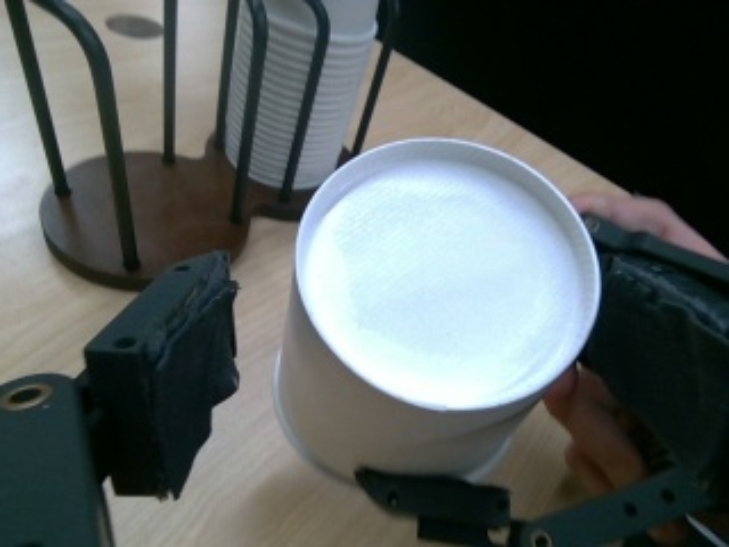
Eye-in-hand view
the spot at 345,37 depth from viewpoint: 25.6cm
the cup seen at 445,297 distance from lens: 9.3cm
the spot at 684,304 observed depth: 7.5cm
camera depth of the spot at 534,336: 8.8cm
